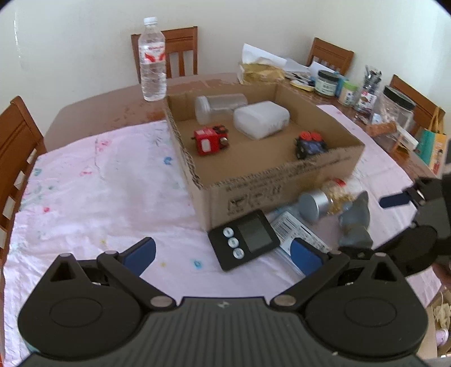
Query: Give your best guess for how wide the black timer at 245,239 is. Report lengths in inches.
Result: 2.7 inches.
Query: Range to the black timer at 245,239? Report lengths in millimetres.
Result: 221 millimetres.
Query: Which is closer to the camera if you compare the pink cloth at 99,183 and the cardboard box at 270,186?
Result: The cardboard box.
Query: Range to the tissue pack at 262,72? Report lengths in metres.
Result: 0.534 metres.
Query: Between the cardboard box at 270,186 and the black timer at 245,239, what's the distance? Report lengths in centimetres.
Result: 6.3 centimetres.
